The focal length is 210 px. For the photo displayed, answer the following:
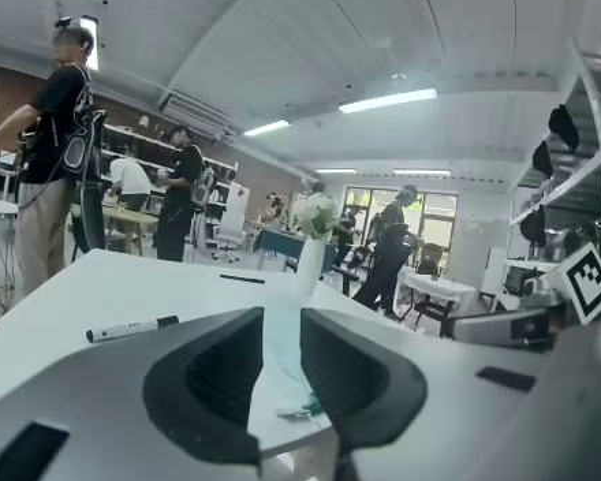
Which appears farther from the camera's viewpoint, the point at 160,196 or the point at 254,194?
the point at 254,194

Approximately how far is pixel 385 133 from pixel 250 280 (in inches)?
151.84

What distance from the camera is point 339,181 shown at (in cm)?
500.1

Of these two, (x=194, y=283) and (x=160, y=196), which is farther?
(x=160, y=196)

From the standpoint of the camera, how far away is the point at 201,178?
5.262ft

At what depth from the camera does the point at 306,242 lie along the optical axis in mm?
650

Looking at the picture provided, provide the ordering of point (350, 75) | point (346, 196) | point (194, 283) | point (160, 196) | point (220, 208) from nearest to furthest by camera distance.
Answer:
point (194, 283) → point (350, 75) → point (160, 196) → point (220, 208) → point (346, 196)

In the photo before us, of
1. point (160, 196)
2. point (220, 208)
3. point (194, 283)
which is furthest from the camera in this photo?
point (220, 208)

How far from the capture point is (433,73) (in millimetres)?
1663

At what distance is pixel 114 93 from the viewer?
7.711 feet

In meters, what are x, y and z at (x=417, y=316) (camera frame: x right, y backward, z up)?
(1.622, -2.681, -1.083)

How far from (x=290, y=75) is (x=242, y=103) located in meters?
1.29

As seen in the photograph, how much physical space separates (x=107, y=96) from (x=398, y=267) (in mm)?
5030

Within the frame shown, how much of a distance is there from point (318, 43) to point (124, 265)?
8.409 feet

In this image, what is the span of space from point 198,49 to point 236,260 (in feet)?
11.19

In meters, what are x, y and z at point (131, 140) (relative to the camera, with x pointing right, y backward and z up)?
(-2.915, -2.621, 1.667)

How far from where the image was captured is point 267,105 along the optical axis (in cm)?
311.6

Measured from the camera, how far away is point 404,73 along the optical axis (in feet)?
5.92

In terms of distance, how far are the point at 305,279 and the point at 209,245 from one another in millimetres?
4059

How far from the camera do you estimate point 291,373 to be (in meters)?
0.28

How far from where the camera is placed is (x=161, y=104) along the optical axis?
2.99 meters

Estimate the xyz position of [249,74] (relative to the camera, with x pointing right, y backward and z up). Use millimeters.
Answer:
(-693, -2283, 2328)

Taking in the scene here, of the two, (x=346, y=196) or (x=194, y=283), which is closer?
(x=194, y=283)
